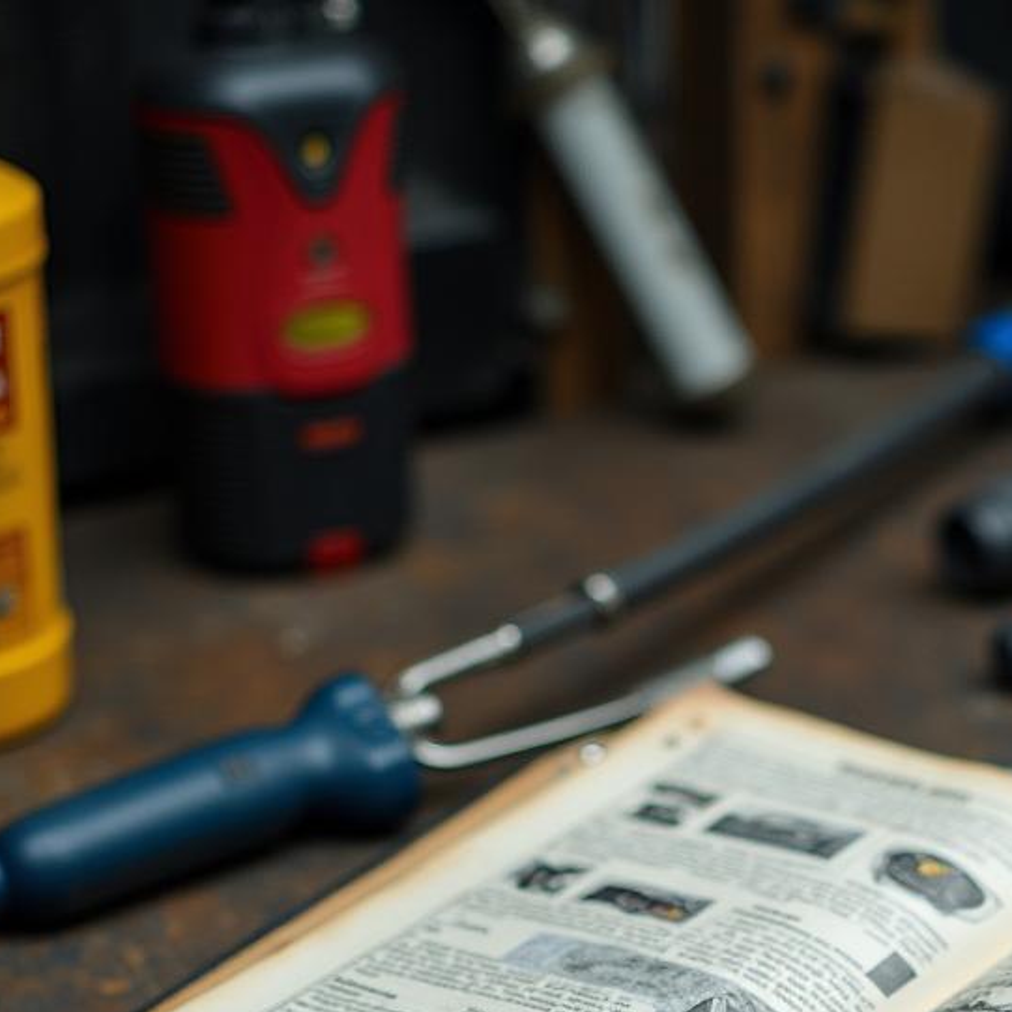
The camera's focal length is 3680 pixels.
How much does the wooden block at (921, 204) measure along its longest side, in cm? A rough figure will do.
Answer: approx. 10 cm
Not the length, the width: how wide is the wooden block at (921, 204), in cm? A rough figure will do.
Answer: approx. 5 cm
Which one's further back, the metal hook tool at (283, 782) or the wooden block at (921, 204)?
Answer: the wooden block
